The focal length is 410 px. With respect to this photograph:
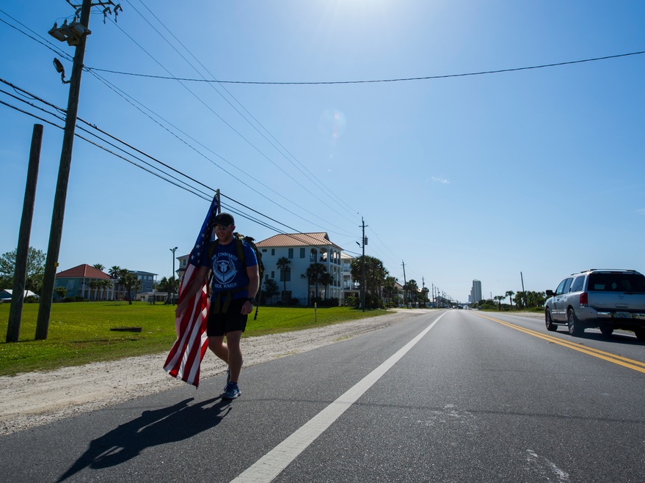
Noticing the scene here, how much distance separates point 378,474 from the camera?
2366 millimetres

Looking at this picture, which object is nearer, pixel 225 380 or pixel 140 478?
pixel 140 478

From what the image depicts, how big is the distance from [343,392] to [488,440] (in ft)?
5.90

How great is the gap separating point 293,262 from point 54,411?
68533 millimetres

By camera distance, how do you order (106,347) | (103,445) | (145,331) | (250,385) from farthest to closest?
(145,331), (106,347), (250,385), (103,445)

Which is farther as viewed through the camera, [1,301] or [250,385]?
[1,301]

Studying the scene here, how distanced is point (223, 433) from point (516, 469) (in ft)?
6.70

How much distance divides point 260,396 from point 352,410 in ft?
3.67

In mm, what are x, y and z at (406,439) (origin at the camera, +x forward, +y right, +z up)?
(2948, 607, -1436)

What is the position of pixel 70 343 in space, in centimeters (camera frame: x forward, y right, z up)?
(1052, -628, -255)

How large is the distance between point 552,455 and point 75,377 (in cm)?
600

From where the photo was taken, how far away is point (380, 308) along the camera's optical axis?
6040 centimetres

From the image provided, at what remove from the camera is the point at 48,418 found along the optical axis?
12.4ft

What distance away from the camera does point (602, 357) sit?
23.6 ft

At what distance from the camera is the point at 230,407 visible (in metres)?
3.90

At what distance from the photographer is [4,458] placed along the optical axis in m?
2.76

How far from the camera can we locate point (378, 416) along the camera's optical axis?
3.52 m

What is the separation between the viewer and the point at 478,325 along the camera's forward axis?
19906mm

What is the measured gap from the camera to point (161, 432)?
10.5ft

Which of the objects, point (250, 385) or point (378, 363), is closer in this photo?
point (250, 385)

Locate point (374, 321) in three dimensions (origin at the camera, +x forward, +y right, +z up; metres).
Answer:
(26.50, 3.40, -5.20)

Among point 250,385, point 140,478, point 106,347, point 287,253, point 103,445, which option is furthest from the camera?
point 287,253

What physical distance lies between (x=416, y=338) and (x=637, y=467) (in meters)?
9.48
